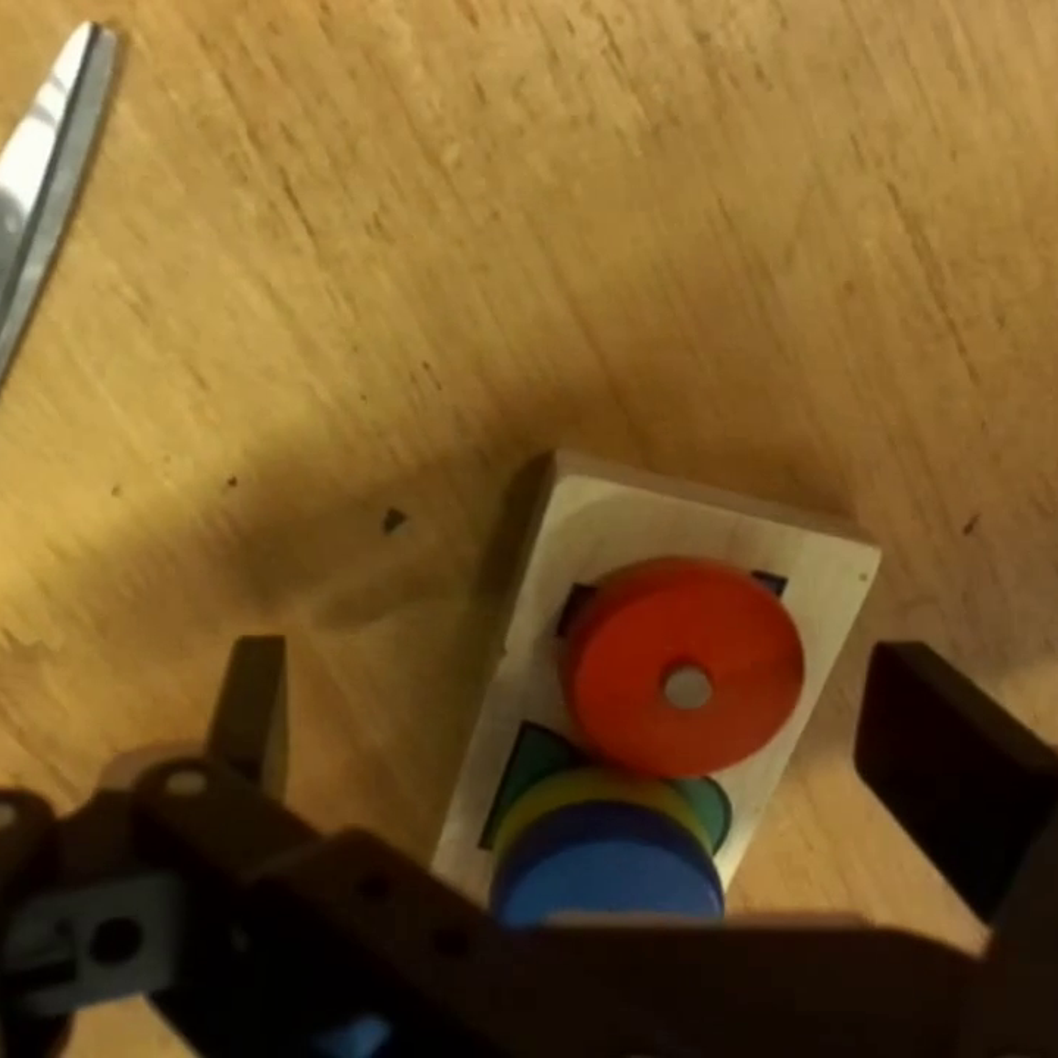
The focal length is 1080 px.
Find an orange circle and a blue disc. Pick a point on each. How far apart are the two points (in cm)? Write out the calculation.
Orange circle: pixel (675, 614), depth: about 16.4 cm
Blue disc: pixel (603, 857), depth: about 16.9 cm
Gap across the image: about 4.0 cm
Depth gap = 16.9 - 16.4 = 0.5 cm
Straight-line distance = sqrt(gap across the image^2 + depth gap^2) = sqrt(4.0^2 + 0.5^2) = 4.0 cm
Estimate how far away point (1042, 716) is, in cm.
19.2
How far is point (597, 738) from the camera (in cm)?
17.2
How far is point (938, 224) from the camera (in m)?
0.16
